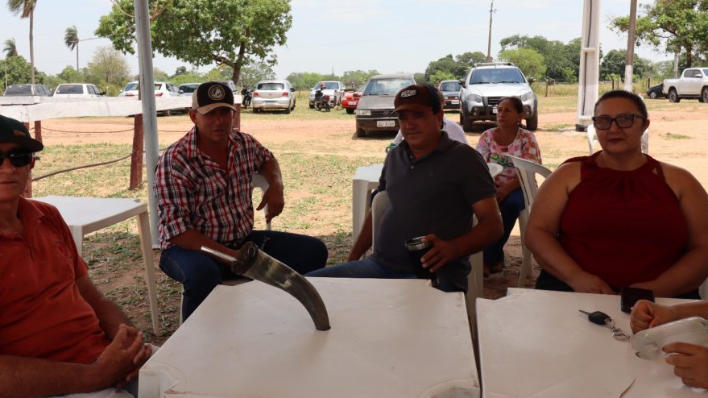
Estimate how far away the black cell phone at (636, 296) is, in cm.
167.2
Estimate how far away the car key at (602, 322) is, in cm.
154.2
